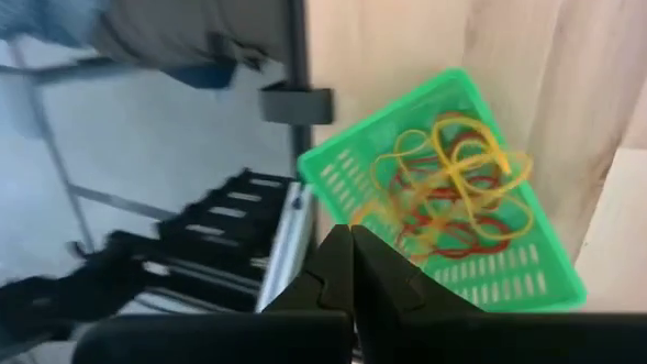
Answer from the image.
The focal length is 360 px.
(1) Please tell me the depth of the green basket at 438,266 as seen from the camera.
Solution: About 30.1 cm.
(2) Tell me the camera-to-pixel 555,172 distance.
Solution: About 23.7 cm.
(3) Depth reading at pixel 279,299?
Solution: About 6.2 cm.
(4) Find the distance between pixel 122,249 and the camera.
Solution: About 43.9 cm.
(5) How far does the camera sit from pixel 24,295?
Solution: About 34.9 cm.
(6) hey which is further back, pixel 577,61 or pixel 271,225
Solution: Pixel 271,225.
